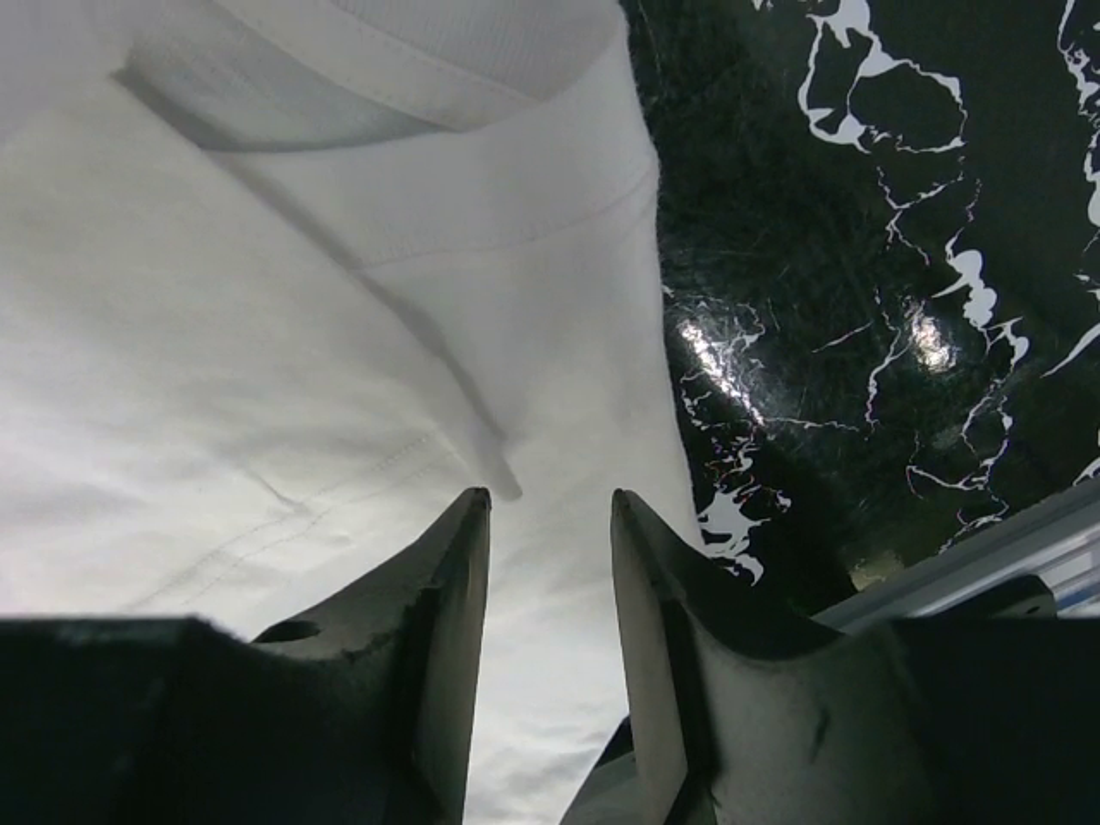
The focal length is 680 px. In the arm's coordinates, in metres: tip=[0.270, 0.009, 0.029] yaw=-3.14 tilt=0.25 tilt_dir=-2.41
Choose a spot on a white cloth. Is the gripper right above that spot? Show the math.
White cloth: at (268, 356)
Spot straight below the gripper: (530, 433)
Offset right in the picture ≈ -0.053 m
Offset up in the picture ≈ 0.034 m
Picture right, in the arm's axes = (cos(yaw), sin(yaw)) = (cos(-3.14), sin(-3.14)) = (-1.000, -0.002)
Picture up, in the arm's axes = (-sin(yaw), cos(yaw)) = (0.002, -1.000)
Move = offset right · picture right + offset up · picture up = -0.053 · (-1.000, -0.002) + 0.034 · (0.002, -1.000) = (0.053, -0.034) m
Target = tip + move = (0.270, 0.009) + (0.053, -0.034) = (0.323, -0.025) m
Length of the move = √(0.053² + (-0.034)²) = 0.063 m
Lined up (within 0.02 m)? 0.063 ≥ 0.02, so no
